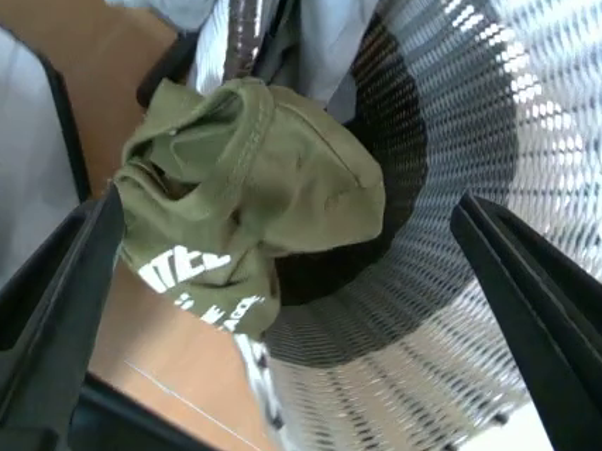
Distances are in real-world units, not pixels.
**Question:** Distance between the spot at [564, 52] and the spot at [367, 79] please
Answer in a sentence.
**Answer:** The spot at [564, 52] and the spot at [367, 79] are 12.0 inches apart.

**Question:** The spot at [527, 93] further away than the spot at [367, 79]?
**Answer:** No

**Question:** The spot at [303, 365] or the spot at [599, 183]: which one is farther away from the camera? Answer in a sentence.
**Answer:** Checking the spot at [303, 365] against the spot at [599, 183], the farther from the camera turns out to be the spot at [303, 365].

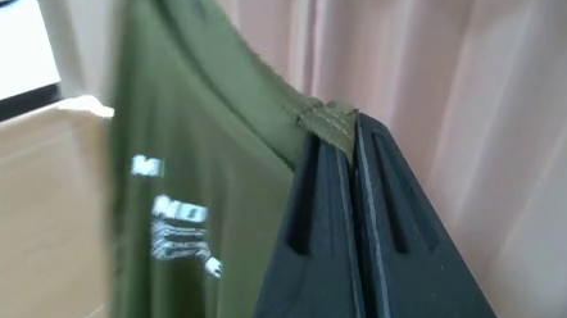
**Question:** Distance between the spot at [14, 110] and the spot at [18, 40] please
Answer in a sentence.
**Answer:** The spot at [14, 110] and the spot at [18, 40] are 10.6 inches apart.

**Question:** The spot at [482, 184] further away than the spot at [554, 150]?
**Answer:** Yes

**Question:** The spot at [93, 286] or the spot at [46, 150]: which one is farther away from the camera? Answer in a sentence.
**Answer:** Checking the spot at [93, 286] against the spot at [46, 150], the farther from the camera turns out to be the spot at [46, 150].

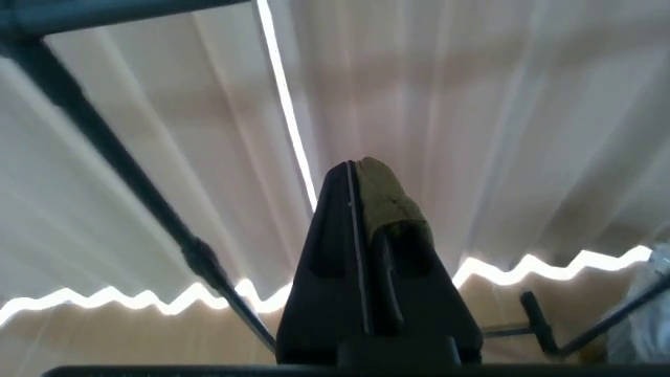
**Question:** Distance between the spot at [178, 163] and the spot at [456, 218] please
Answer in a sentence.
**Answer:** The spot at [178, 163] and the spot at [456, 218] are 26.2 inches apart.

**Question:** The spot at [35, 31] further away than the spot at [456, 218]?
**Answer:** No

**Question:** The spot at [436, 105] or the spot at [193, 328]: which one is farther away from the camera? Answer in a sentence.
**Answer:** Checking the spot at [436, 105] against the spot at [193, 328], the farther from the camera turns out to be the spot at [193, 328].

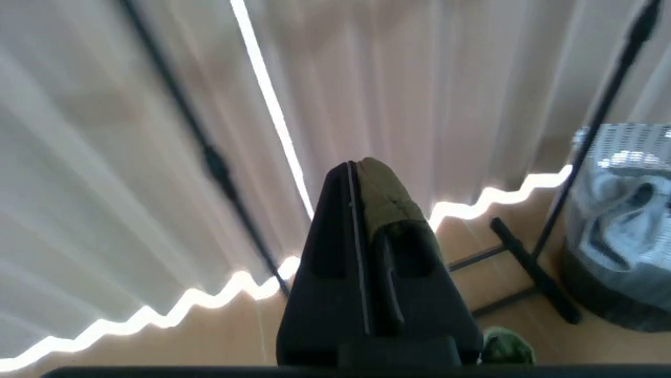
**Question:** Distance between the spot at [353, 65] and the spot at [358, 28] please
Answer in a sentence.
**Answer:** The spot at [353, 65] and the spot at [358, 28] are 2.9 inches apart.

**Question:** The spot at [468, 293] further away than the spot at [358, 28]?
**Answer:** Yes

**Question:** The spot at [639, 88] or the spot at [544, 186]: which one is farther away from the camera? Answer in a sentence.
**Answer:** Checking the spot at [639, 88] against the spot at [544, 186], the farther from the camera turns out to be the spot at [544, 186].

